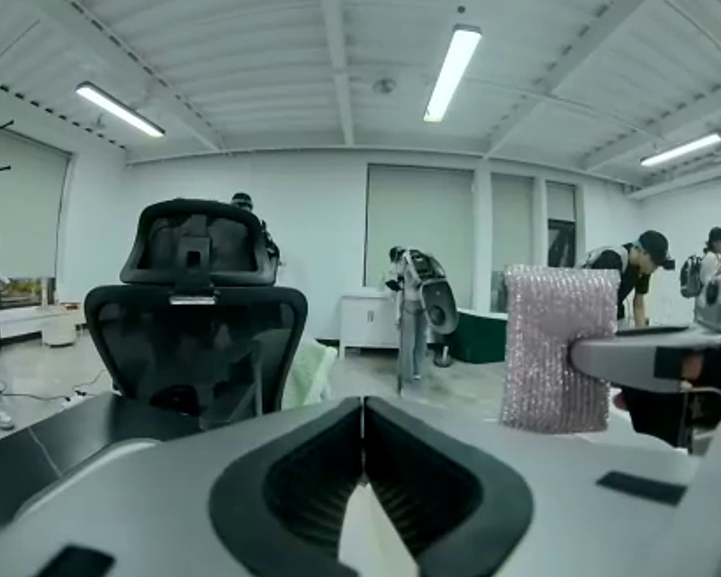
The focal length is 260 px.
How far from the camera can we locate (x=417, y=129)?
3023mm

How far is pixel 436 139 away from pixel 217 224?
349.0cm

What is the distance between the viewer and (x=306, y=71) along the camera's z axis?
1966 millimetres

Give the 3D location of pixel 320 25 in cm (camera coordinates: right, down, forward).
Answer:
(-30.3, -193.9, 142.4)

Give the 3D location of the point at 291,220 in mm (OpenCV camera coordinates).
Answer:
(-935, -903, 3417)

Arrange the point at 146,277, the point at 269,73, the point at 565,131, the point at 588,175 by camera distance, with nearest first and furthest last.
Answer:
1. the point at 146,277
2. the point at 269,73
3. the point at 565,131
4. the point at 588,175

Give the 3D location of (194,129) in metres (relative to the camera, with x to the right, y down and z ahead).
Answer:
(-2.036, -1.903, 2.588)

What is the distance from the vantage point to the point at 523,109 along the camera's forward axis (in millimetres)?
2203

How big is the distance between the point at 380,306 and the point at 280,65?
8.722ft

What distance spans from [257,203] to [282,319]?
324.5 cm

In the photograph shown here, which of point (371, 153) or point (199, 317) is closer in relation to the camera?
point (199, 317)

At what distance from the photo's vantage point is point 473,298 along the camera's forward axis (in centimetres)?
360.4

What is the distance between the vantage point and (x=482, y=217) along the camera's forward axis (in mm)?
3462

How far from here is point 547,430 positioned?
161mm

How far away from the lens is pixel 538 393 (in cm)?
16.6

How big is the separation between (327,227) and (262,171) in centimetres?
123.8

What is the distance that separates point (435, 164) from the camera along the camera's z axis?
3401 mm

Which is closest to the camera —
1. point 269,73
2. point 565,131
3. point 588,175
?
point 269,73

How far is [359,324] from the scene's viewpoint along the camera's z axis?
119.72 inches

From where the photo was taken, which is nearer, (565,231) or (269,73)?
(269,73)

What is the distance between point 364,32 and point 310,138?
5.922ft

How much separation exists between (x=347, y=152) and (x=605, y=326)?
12.493 feet

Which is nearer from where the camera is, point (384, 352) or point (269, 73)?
point (269, 73)
